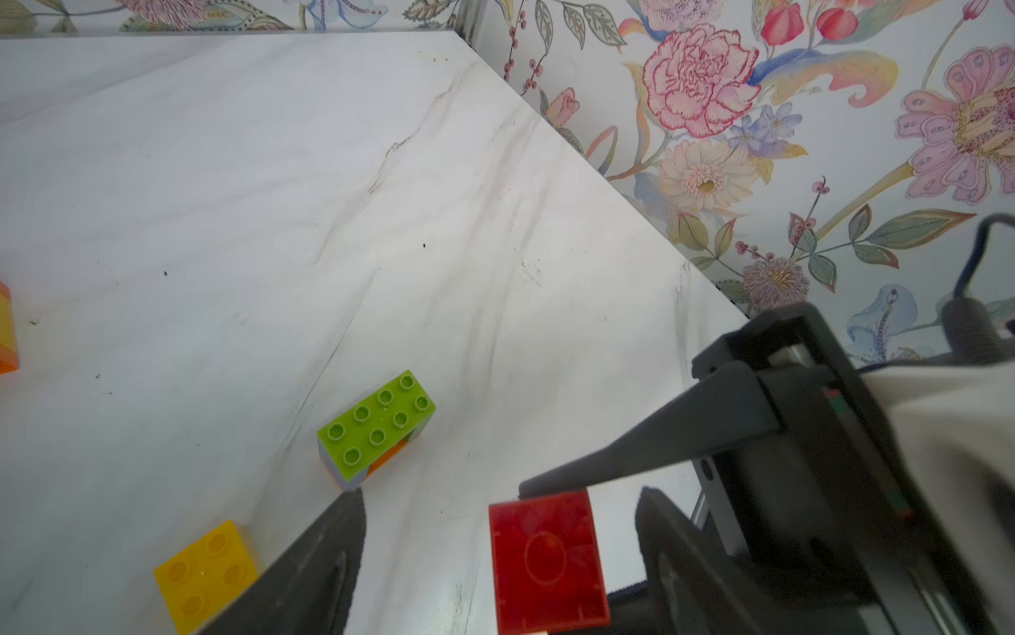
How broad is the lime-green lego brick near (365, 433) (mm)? 32 millimeters
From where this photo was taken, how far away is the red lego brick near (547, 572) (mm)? 103 millimeters
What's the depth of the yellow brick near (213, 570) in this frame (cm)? 17.2 centimeters
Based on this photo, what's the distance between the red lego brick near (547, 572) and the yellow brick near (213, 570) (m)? 0.174 meters
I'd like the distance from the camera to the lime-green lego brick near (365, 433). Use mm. 211 millimeters
